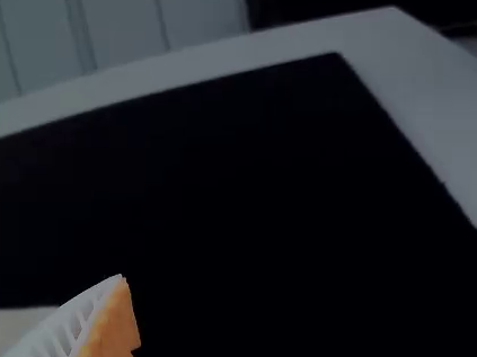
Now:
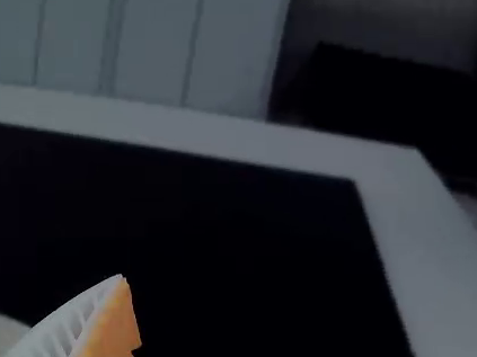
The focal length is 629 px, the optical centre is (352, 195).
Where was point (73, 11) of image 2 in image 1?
[33, 18]
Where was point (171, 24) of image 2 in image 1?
out of view
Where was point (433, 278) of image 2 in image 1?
[445, 115]
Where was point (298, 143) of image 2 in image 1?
[276, 40]
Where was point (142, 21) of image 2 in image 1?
out of view
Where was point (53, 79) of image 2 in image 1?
[38, 86]
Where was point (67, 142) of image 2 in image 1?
[53, 129]
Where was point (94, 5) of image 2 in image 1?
[49, 3]
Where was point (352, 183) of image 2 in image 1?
[338, 55]
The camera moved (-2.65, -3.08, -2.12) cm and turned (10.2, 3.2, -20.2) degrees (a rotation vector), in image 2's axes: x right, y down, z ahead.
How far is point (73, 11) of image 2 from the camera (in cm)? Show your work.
Match in image 1: (33, 18)
Lens distortion: too large to triangulate
Estimated depth ≈ 301.7 cm
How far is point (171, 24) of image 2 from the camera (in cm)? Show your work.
Match in image 1: out of view, so can't triangulate
Estimated depth ≈ 316.6 cm
